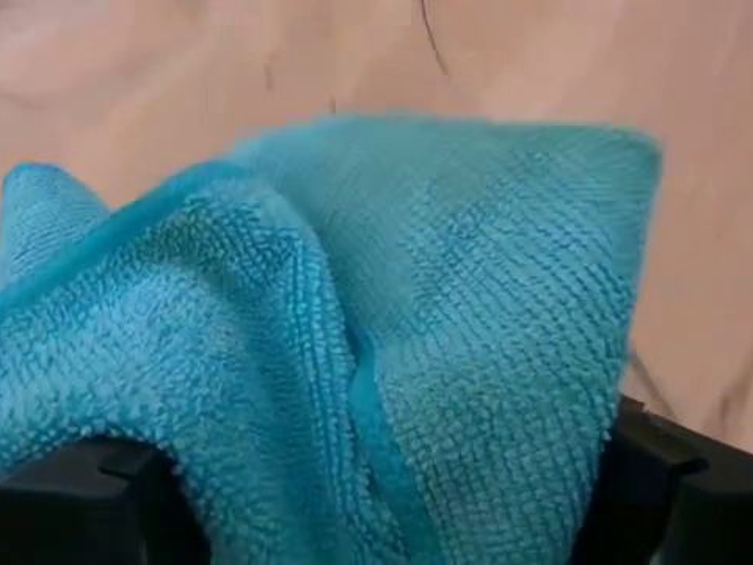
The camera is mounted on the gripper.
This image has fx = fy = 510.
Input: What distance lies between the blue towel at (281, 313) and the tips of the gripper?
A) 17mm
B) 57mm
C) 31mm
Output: C)
